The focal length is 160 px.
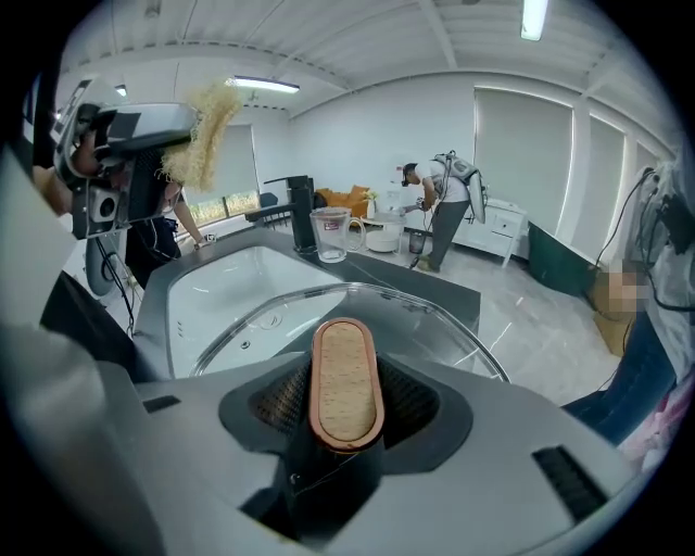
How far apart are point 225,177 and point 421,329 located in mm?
4433

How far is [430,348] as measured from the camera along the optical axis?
17.3cm

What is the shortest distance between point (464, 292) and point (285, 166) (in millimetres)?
4726

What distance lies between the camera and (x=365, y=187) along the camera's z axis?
9.632 ft

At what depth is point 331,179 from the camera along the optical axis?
332.7 centimetres

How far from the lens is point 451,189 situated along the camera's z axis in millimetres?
1151

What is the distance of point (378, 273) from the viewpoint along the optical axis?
0.323 metres

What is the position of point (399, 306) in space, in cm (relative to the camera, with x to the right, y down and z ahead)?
(7.6, 4.8, 23.1)

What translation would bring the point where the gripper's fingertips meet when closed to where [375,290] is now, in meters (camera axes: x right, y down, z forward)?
(0.052, -0.026, 0.157)

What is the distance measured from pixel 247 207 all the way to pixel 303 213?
13.660 feet

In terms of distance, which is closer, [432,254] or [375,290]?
[375,290]

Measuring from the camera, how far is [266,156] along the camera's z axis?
10.593ft

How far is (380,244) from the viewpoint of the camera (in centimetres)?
207.3

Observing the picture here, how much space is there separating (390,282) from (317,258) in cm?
18.4

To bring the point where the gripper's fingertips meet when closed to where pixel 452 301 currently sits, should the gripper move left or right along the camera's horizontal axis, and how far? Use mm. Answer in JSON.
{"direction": "right", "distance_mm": 176}

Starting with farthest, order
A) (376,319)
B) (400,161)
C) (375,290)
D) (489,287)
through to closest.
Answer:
(400,161), (489,287), (375,290), (376,319)

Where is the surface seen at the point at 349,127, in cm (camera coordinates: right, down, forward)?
(3.6, -281.1, 253.7)

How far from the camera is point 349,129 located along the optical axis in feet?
8.402

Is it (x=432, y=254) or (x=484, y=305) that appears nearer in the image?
(x=484, y=305)

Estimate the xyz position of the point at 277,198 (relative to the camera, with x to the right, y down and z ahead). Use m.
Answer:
(-1.639, -1.785, 3.497)

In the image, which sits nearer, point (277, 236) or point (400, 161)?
point (277, 236)

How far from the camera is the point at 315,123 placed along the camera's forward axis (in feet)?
9.443

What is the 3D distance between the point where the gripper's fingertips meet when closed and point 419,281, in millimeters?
235

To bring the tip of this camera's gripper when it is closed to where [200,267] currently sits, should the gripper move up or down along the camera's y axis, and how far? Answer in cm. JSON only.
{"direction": "up", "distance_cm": 7.2}

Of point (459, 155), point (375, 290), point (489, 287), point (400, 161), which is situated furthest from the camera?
point (400, 161)

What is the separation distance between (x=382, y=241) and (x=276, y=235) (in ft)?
5.455

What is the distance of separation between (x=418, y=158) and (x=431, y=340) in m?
2.951
